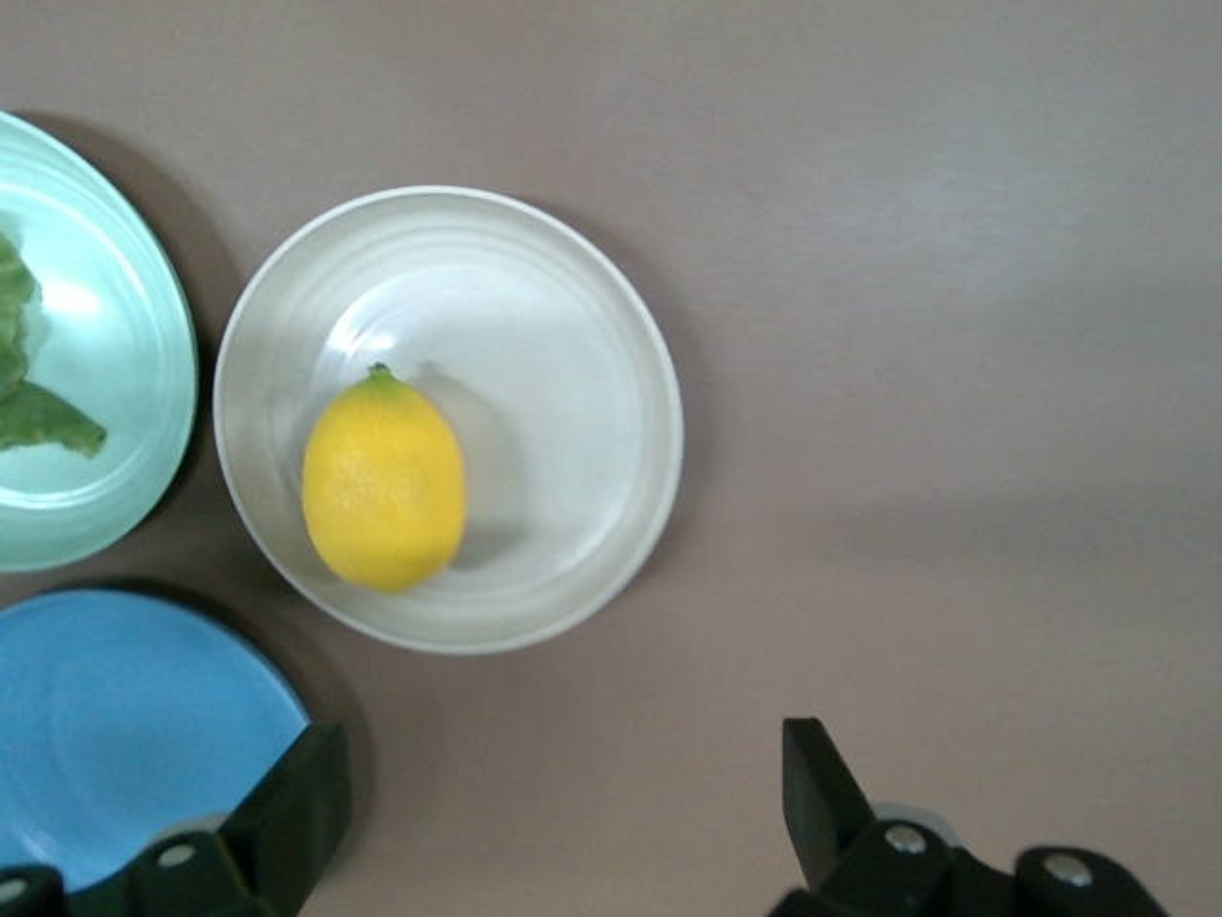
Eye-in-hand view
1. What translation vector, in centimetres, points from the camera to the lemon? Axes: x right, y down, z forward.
-8.5, 0.8, 27.0
